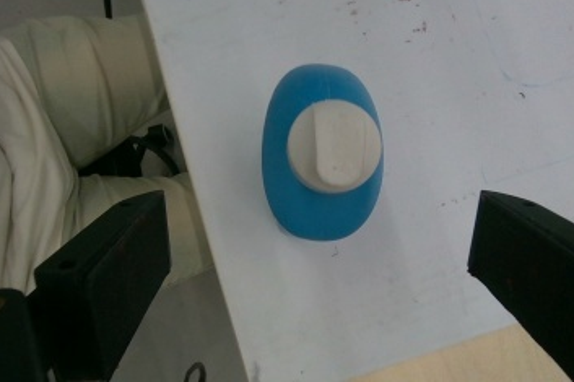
Query: teleop here, will the white cap at 335,140 fit between the pads at 1 cm open? Return a boolean.
Result: False
Query: Depth reading at the white cap at 335,140? Tell me briefly.
Result: The depth of the white cap at 335,140 is 11.4 cm.
